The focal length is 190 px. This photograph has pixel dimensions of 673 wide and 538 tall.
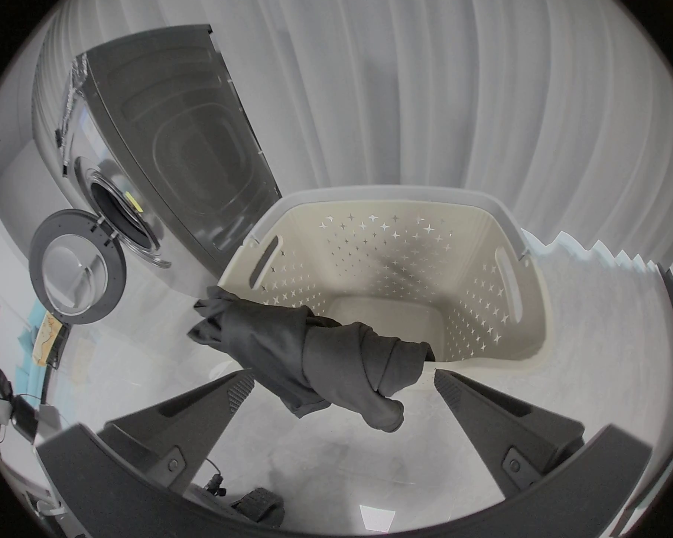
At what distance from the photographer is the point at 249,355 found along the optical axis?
0.18m

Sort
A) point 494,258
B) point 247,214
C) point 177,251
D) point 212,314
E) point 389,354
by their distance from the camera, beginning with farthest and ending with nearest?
point 247,214 → point 177,251 → point 494,258 → point 212,314 → point 389,354

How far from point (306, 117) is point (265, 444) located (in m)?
0.93

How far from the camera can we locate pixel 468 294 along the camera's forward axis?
32.6 cm

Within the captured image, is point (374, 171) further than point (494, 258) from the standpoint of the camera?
Yes

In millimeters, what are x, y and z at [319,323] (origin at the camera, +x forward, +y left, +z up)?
(221, 20, -65)

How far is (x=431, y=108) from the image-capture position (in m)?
0.37

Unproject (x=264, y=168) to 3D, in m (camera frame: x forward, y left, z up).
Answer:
(0.592, 0.244, 0.342)

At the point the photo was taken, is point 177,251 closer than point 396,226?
No

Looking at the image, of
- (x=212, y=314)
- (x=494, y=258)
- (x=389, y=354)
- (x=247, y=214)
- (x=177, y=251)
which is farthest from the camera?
(x=247, y=214)

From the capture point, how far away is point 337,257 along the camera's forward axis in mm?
458

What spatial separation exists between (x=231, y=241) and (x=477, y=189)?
2.381 feet

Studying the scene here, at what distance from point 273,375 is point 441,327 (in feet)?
1.46

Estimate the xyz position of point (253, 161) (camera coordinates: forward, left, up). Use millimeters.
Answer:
(536, 262, 340)

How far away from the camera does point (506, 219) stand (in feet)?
0.68

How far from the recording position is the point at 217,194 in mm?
434

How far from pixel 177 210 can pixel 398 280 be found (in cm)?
53.6

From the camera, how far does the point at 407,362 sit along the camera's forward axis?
154mm

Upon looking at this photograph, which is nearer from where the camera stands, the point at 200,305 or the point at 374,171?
the point at 200,305

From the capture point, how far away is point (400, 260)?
40.7 cm

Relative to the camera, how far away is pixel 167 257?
46.2 cm

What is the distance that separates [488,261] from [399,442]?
41.7cm

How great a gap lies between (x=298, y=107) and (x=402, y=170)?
0.38 metres
